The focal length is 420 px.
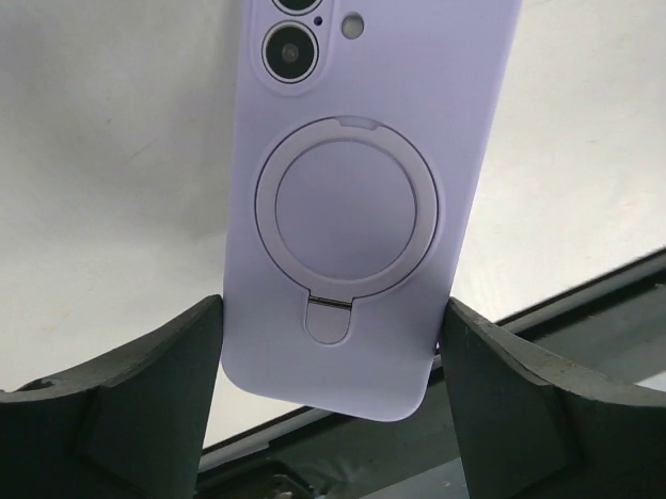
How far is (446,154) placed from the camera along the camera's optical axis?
0.115 meters

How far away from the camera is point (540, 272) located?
0.777ft

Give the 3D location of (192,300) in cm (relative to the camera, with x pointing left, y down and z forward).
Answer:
(6.4, 2.3, 19.0)

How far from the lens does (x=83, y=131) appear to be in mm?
136

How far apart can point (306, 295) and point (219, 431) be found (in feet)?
0.578

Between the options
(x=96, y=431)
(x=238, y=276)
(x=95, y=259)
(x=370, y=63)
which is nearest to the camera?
(x=96, y=431)

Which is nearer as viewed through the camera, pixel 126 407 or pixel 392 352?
pixel 126 407

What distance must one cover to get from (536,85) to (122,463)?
0.181 meters

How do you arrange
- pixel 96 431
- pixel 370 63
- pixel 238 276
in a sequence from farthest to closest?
pixel 238 276 → pixel 370 63 → pixel 96 431

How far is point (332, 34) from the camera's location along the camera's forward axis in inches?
4.30

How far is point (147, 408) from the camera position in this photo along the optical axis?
0.278 ft

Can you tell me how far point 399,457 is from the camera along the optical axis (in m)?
0.336

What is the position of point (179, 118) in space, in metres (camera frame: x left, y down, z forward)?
(0.051, -0.044, 0.141)

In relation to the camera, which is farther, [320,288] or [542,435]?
[320,288]

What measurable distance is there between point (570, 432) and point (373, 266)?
2.82 inches

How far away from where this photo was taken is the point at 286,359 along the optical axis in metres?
0.139

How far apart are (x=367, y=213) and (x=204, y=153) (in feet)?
0.220

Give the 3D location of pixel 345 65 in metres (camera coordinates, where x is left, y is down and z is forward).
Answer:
(-0.003, -0.048, 0.111)

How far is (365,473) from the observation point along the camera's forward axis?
338 mm

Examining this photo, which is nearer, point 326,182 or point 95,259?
point 326,182

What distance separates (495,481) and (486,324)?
1.50 inches

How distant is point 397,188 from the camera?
0.389 feet

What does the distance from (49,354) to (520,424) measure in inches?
7.91
